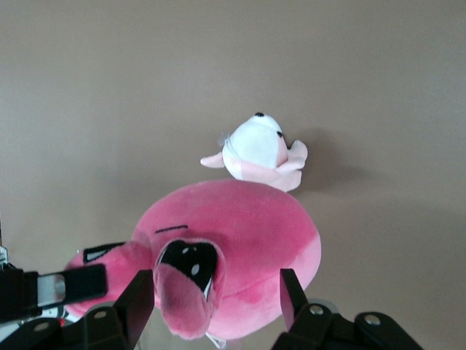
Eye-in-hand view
<question>how far to the pink toy located at x=215, y=240 from the fingertips</question>
<answer>3 cm</answer>
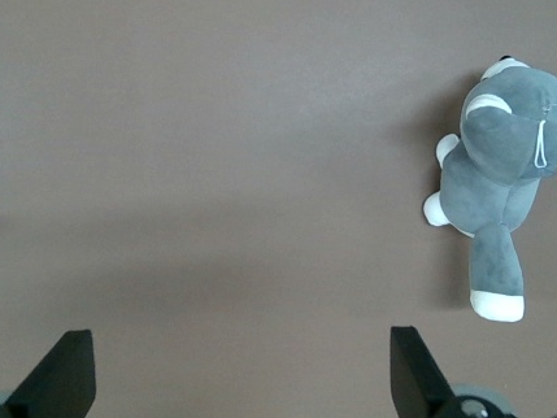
<question>how far to the toy located at x=525, y=121 from the fingertips
a: 12 cm b: 21 cm c: 6 cm d: 40 cm</question>
<answer>d</answer>
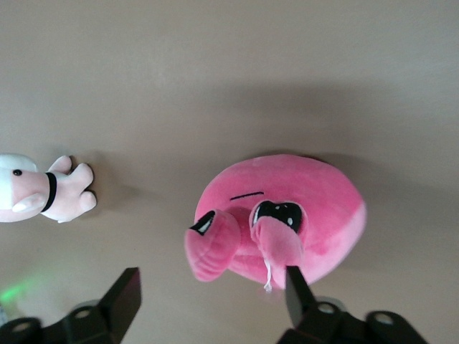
<question>how far to the pink toy located at x=275, y=211 from the fingertips
a: 14 cm b: 26 cm c: 8 cm d: 4 cm</question>
<answer>c</answer>
